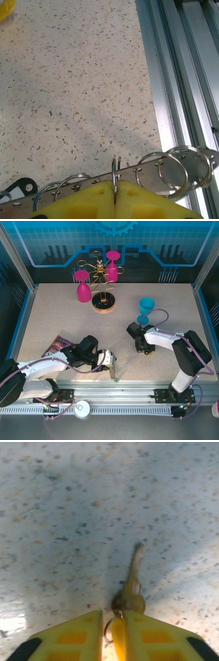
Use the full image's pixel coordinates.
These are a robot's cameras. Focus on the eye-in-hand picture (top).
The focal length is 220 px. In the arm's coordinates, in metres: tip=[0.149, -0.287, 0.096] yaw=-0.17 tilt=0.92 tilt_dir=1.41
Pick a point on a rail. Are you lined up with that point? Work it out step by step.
Rail: pixel (196, 81)
Spot straight below the gripper: (118, 205)
Gap right in the image: about 0.079 m
Gap up in the image: about 0.115 m
Image right, in the arm's axes = (cos(yaw), sin(yaw)) = (cos(-0.17), sin(-0.17)) = (0.986, -0.169)
Image up, in the arm's axes = (-sin(yaw), cos(yaw)) = (0.169, 0.986)
Move = gap right * image right + gap up * image up = 0.079 * (0.986, -0.169) + 0.115 * (0.169, 0.986) = (0.097, 0.100) m
Target = tip + move = (0.149, -0.287) + (0.097, 0.100) = (0.246, -0.187) m
Distance to move = sqrt(0.097^2 + 0.100^2) = 0.139 m
Lined up (within 0.02 m)? 0.139 >= 0.02, so no
